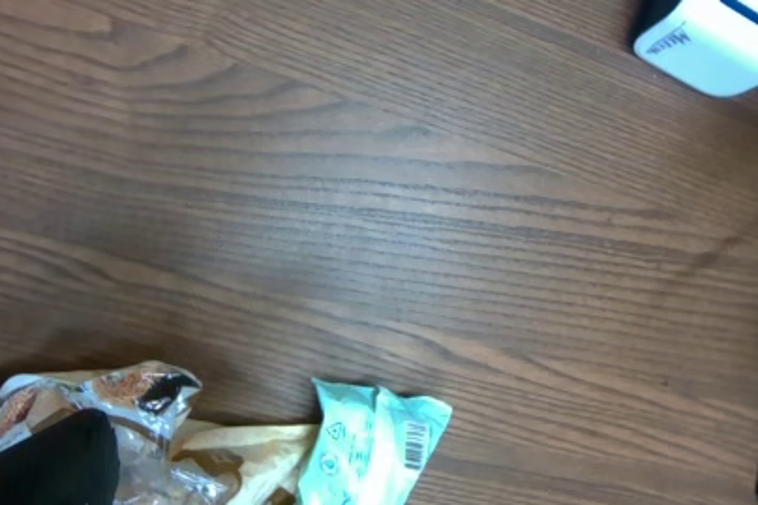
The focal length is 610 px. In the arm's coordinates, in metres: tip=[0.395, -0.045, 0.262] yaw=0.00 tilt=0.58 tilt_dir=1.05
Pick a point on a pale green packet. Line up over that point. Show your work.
Pale green packet: pixel (383, 428)
Going straight down, the gripper lands at: (284, 303)
Offset right in the picture ≈ 0.050 m
Offset up in the picture ≈ -0.065 m
Picture right, in the arm's axes = (cos(yaw), sin(yaw)) = (cos(0.00), sin(0.00)) = (1.000, 0.000)
Picture up, in the arm's axes = (-sin(yaw), cos(yaw)) = (0.000, 1.000)
Move = offset right × picture right + offset up × picture up = 0.050 × (1.000, 0.000) + (-0.065) × (0.000, 1.000) = (0.050, -0.065) m
New position = tip + move = (0.395, -0.045) + (0.050, -0.065) = (0.445, -0.110) m
Distance to move = √(0.050² + (-0.065)²) = 0.082 m
Already lined up (within 0.02 m)? 0.082 ≥ 0.02, so no
